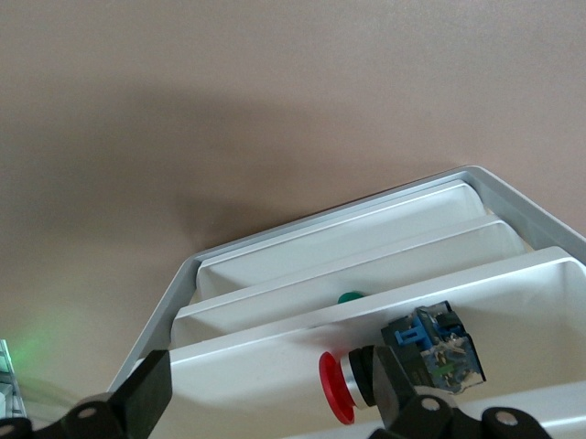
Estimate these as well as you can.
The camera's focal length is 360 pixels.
Nearer to camera: the spot at pixel (148, 351), or the red-capped switch located at (341, 389)? The red-capped switch located at (341, 389)
Which of the top drawer located at (276, 351) and the spot at pixel (191, 264) is at the front, depth-wise? The top drawer located at (276, 351)
How far does the spot at pixel (179, 128) lie from the point of view of this shot (cm)? 30.1 centimeters
Depth-wise, which is further back, the spot at pixel (519, 273) or the spot at pixel (265, 206)? The spot at pixel (265, 206)
Work out how far the spot at pixel (455, 308) is from the camera's viewpoint. In cm, please. 17.8 centimeters
Can you tell how far the spot at pixel (144, 88) is from the camera (cm)? 28.7 centimeters
